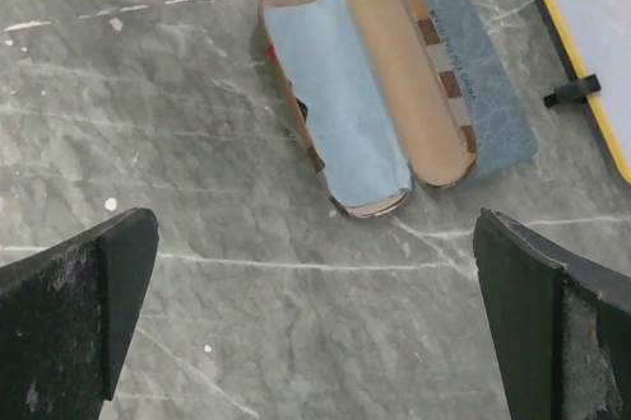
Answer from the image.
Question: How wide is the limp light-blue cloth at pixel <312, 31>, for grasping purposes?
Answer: 4.9 centimetres

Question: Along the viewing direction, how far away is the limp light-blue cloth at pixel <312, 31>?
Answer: 36.1 centimetres

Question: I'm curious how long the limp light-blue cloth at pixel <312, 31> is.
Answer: 13.8 centimetres

